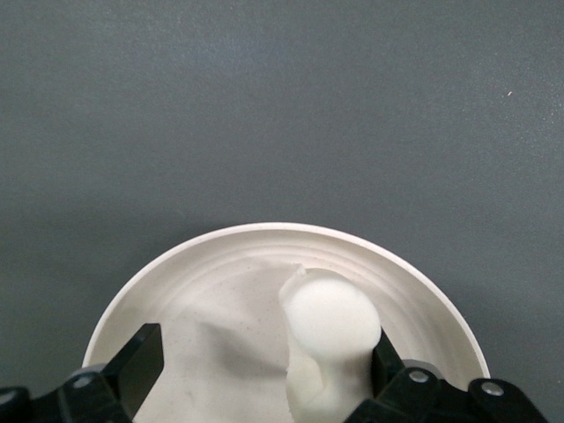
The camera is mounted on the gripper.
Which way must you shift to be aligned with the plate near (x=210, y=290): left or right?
left
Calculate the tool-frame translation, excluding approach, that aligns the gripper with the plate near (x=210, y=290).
left: 2.9 cm, then up: 2.2 cm
